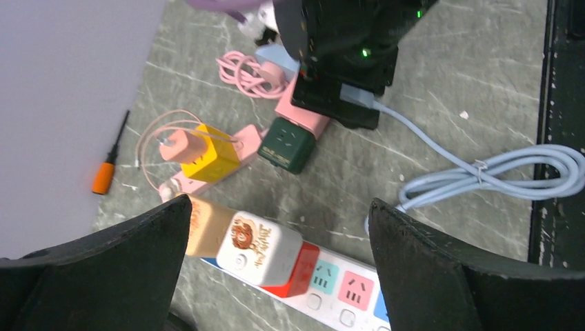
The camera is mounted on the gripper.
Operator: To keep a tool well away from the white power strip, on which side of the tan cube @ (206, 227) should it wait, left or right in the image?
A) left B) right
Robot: A)
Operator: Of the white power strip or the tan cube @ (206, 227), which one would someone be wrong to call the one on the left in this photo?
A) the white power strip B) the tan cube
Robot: A)
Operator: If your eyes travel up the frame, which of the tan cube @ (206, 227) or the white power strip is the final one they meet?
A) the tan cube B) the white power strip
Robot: A)
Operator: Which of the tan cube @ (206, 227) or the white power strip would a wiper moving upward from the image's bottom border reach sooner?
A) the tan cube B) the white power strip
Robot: B)
